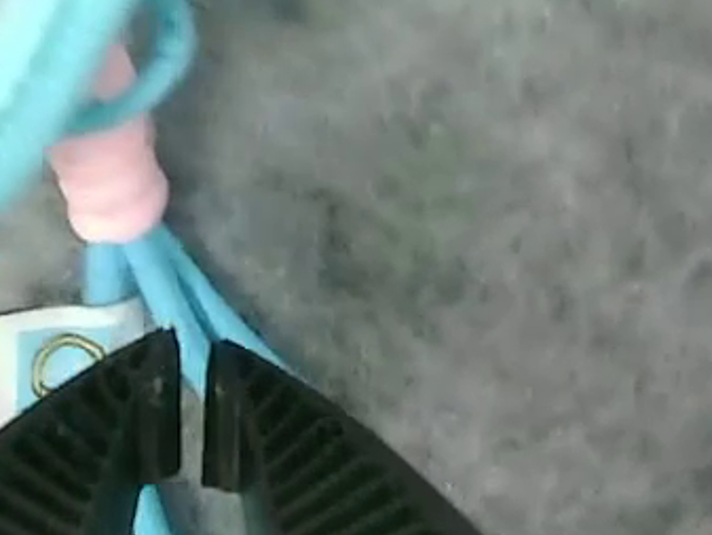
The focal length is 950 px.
**please estimate depth for point <702, 193>
Answer in a sentence.**
Along the camera's viewing axis, point <702, 193> is 0.166 m out.

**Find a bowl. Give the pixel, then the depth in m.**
I can't see the bowl here.

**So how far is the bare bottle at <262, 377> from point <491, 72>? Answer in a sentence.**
I can't tell, because I don't see any bare bottle.

**Estimate how far from the lens point <451, 292> is. Answer in a sentence.**
Point <451, 292> is at a depth of 0.163 m.

